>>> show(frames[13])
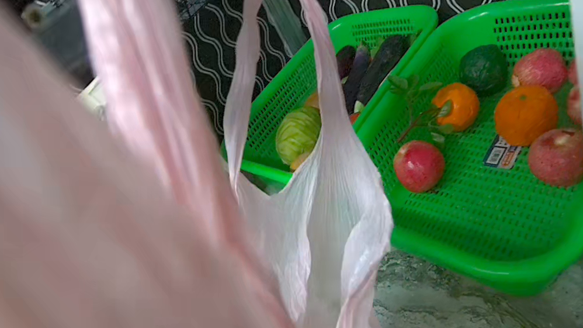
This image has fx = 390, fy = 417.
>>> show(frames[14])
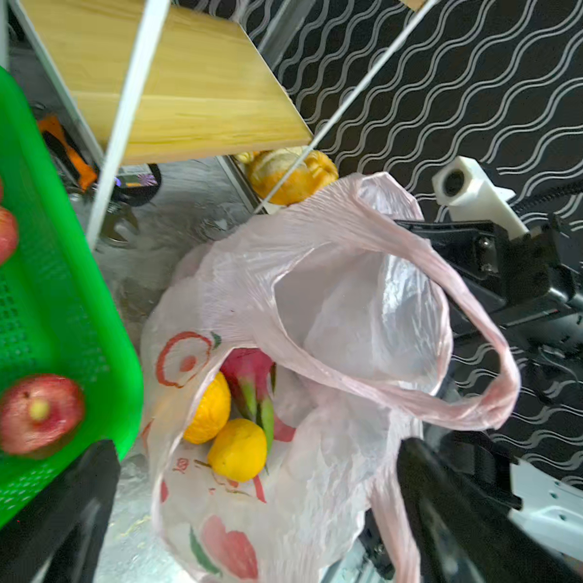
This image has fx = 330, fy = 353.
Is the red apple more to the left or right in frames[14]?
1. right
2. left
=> 2
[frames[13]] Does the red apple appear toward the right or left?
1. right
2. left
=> 1
